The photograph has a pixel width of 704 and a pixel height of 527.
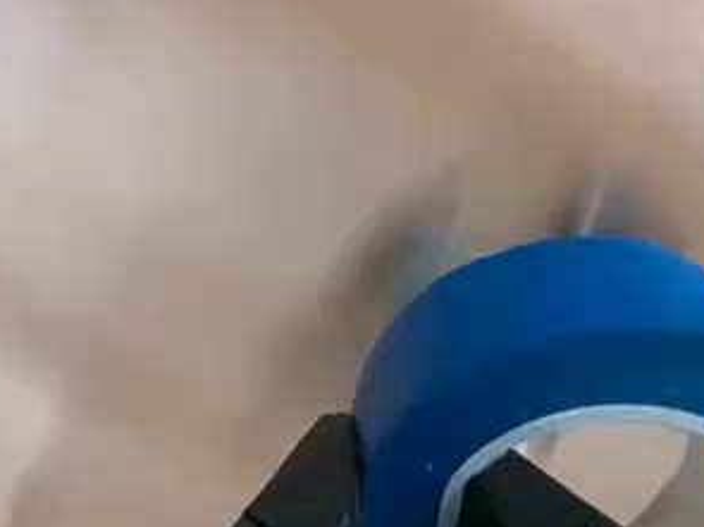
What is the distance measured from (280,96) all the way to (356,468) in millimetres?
97

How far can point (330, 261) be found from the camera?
166 millimetres

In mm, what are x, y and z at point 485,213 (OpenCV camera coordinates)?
(28, -10, 167)

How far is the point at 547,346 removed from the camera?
0.267 feet

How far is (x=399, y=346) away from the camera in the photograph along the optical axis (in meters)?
0.098

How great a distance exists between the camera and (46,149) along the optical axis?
16.2 centimetres

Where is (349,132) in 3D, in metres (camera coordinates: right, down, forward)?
(-0.001, -0.027, 0.164)

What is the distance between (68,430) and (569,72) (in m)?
0.133

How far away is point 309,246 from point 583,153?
0.202 ft

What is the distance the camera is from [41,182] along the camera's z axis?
162mm

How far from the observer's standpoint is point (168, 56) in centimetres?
16.1

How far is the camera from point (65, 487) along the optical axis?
0.167m

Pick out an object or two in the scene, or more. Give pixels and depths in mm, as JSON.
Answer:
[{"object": "blue tape roll", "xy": [628, 363], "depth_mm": 82}]

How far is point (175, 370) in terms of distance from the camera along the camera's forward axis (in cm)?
16.6

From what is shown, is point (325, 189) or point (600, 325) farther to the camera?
point (325, 189)

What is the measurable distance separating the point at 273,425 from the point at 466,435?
0.302ft

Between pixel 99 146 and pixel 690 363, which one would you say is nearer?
pixel 690 363
